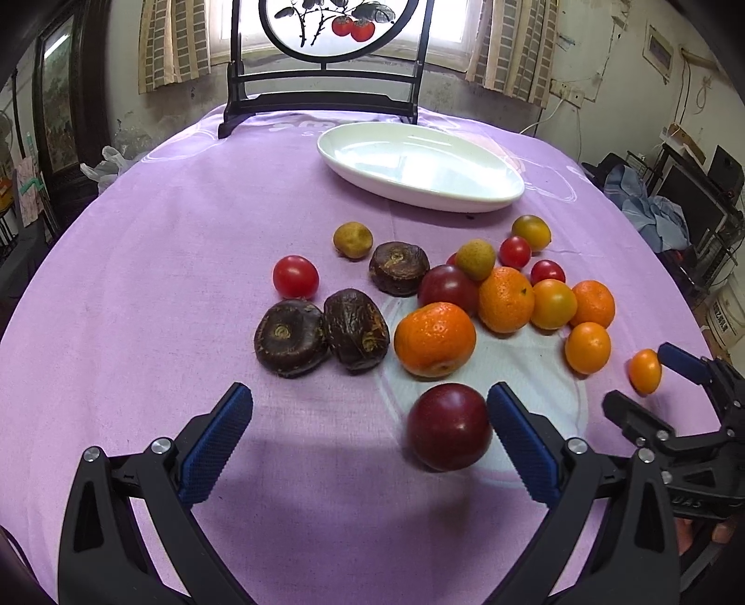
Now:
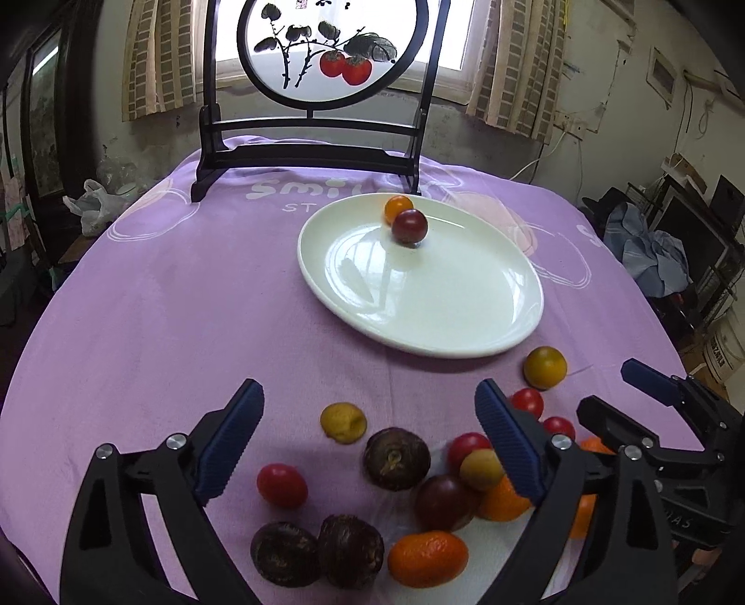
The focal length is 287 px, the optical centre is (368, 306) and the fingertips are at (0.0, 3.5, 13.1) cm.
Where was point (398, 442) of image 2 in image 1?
[400, 246]
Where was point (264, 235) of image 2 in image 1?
[286, 148]
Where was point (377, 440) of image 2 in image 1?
[382, 247]
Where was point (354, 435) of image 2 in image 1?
[362, 245]
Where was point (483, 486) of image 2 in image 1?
[479, 274]
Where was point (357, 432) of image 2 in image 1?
[365, 243]
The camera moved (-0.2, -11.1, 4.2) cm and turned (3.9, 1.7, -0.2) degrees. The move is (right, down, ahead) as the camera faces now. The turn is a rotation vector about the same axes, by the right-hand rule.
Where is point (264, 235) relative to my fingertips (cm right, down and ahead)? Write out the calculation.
Match in image 1: (286, 148)
Lens distortion: too large to triangulate
Estimated depth ≈ 30.8 cm
Right of the camera ≈ -12.0 cm
Down from the camera ≈ -8.2 cm
Offset = (right, down, depth) − fingertips = (-12.0, -8.2, 30.8) − (0.0, 3.5, 13.1) = (-12.0, -11.7, 17.7) cm
Is that point where the fingertips would close? no
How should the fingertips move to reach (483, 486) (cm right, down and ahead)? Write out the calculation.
Match in image 1: (479, 274)
Lens distortion: too large to triangulate
Estimated depth ≈ 12.5 cm
Right of the camera ≈ 6.3 cm
Down from the camera ≈ 9.8 cm
Offset = (right, down, depth) − fingertips = (6.3, 9.8, 12.5) − (0.0, 3.5, 13.1) = (6.3, 6.3, -0.6) cm
Is that point where the fingertips would close? no
